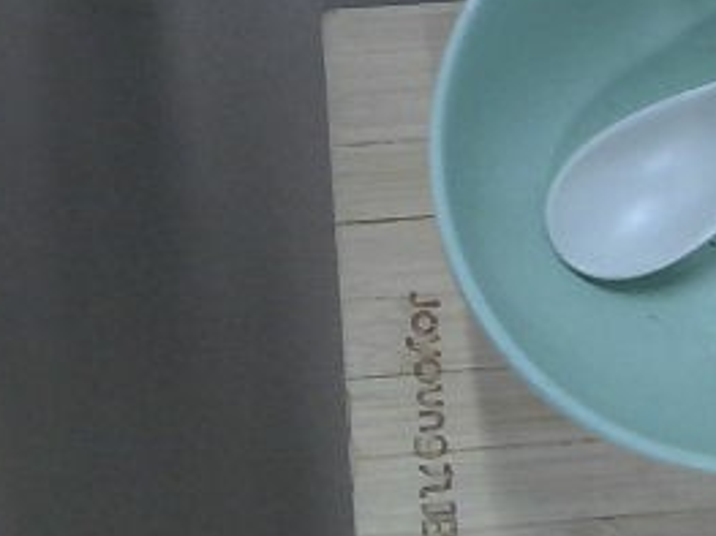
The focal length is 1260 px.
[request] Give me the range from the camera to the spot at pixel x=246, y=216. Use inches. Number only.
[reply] 15.1
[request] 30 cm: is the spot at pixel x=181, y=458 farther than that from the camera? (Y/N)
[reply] Y
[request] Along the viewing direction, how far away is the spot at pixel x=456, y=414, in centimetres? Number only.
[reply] 36.6
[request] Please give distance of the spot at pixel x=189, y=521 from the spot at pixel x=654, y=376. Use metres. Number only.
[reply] 0.156
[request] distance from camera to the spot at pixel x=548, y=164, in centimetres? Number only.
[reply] 30.7
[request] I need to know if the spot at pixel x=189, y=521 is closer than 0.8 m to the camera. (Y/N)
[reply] Y
